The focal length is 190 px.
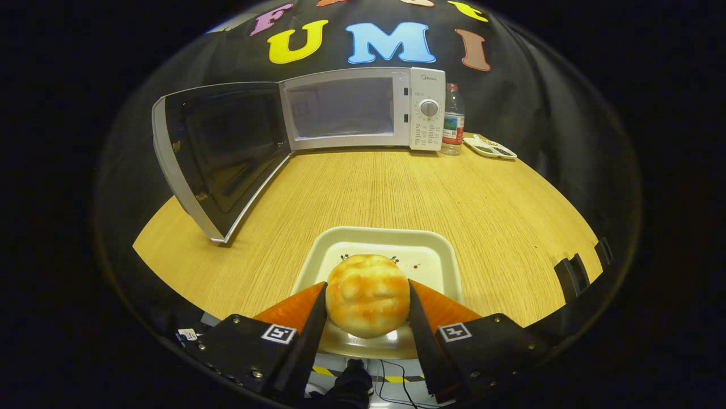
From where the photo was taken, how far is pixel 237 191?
242mm

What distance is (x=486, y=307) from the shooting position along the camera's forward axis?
0.430ft

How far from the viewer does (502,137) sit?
59.5cm

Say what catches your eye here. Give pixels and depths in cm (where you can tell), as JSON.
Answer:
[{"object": "white microwave", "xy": [422, 108], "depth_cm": 31.8}, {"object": "wooden table", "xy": [397, 187], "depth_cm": 30.1}, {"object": "small divided dish", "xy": [490, 148], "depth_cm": 42.2}, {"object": "water bottle", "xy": [452, 119]}, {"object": "square white plate", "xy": [437, 253], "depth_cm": 19.0}, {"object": "round bread bun", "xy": [367, 294], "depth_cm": 11.1}]

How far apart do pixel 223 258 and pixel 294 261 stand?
0.422 ft

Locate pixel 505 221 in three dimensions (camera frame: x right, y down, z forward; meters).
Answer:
(0.199, 0.015, 0.218)

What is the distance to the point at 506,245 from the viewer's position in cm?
18.5

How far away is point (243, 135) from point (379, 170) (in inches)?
10.64

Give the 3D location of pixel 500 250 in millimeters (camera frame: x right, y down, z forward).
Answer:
(162, 54, 182)

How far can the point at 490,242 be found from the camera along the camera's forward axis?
194mm

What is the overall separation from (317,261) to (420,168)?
27.7 cm

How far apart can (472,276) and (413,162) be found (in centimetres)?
29.1

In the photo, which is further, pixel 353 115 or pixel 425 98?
pixel 353 115

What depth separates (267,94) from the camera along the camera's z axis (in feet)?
0.910

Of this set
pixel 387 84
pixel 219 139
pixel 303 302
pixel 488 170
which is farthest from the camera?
pixel 488 170

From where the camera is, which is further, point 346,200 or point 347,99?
point 347,99

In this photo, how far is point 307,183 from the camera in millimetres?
341

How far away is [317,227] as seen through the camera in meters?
0.243
